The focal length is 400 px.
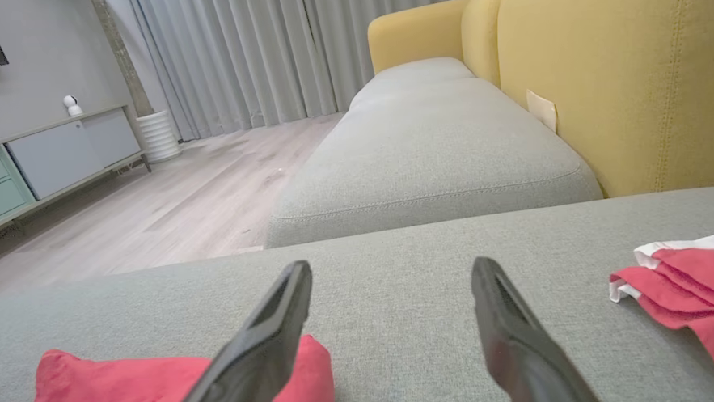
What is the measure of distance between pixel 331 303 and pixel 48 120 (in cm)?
318.7

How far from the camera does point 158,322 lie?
0.355 m

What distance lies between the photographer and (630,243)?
31.0 cm

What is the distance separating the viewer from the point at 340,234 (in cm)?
64.0

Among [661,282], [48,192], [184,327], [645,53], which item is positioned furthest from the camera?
[48,192]

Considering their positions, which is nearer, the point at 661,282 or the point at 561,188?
the point at 661,282

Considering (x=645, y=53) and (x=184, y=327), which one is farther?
(x=645, y=53)

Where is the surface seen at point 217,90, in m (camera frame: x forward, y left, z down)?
(3.981, 1.316, -1.039)

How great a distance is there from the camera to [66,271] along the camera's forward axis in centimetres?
162.2

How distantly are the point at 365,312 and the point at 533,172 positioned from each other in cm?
42.5

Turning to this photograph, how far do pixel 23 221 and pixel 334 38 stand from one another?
264.5cm

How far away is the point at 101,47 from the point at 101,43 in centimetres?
3.5

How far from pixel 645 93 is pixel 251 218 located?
1.457m

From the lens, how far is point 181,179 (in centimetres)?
269.6

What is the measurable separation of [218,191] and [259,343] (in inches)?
88.03

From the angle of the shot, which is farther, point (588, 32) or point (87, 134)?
point (87, 134)

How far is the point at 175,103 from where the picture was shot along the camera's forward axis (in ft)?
13.388

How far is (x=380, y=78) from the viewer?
2.353m

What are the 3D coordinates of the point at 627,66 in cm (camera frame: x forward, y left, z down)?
(52.3, -36.2, -18.1)

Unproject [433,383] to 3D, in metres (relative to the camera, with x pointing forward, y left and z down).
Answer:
(0.218, -0.044, 0.105)

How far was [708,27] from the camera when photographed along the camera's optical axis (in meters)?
0.421

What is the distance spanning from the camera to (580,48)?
0.679m

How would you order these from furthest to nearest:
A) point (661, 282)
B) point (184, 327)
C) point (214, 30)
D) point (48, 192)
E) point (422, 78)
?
point (214, 30)
point (48, 192)
point (422, 78)
point (184, 327)
point (661, 282)
